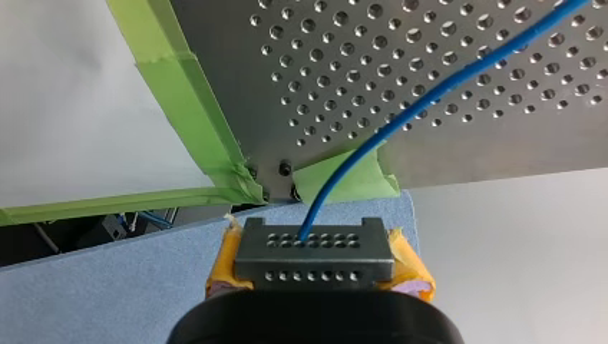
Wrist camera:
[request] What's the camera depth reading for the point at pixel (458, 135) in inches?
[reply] 12.4 inches.
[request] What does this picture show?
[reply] A blue cable runs across a perforated metal panel edged with green tape, down to a grey block with holes in it at the end of a gripper or wrist, above a light blue surface.
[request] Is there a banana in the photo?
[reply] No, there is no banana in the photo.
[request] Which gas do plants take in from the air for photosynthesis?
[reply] Carbon dioxide
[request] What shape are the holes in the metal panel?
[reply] Round
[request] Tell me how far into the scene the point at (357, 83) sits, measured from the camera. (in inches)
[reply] 11.4 inches.
